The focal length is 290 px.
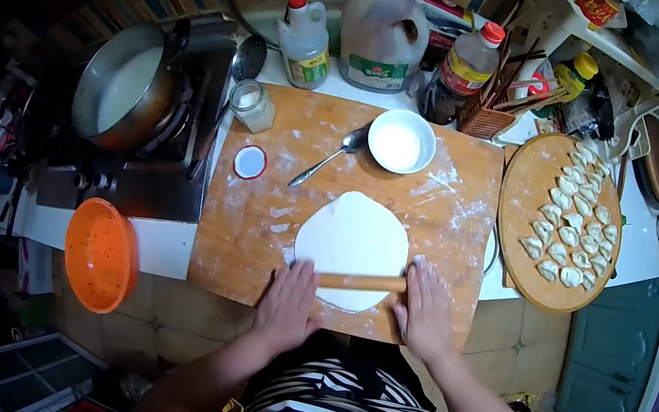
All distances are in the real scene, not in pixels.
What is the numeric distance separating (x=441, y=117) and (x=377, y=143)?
0.485 feet

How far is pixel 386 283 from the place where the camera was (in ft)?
1.550

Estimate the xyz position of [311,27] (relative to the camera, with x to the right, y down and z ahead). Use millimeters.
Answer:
(-35, -297, 413)

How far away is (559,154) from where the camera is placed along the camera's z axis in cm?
49.4

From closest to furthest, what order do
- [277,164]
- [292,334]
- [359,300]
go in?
[292,334], [359,300], [277,164]

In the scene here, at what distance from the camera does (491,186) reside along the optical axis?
1.673ft

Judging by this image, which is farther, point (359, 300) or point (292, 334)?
point (359, 300)

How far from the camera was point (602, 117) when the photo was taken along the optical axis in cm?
38.8

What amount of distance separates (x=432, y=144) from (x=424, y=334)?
32.4cm

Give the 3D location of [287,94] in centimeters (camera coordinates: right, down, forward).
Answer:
(-8.7, -22.5, 55.1)

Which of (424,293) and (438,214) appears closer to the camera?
(424,293)

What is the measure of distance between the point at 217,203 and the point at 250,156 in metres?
0.110

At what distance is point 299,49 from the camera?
0.439m

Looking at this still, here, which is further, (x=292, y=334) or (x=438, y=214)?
(x=438, y=214)

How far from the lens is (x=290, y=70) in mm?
495

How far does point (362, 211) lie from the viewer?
0.509 meters

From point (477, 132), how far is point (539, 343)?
56.66 inches

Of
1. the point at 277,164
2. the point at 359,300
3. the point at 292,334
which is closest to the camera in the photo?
the point at 292,334

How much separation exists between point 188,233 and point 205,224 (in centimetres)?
5.7

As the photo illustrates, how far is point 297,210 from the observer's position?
51.9 centimetres

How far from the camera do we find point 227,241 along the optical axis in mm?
518

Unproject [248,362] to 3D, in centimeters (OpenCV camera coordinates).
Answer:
(-12.9, 23.9, 38.5)

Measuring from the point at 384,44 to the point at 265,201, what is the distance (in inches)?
13.64
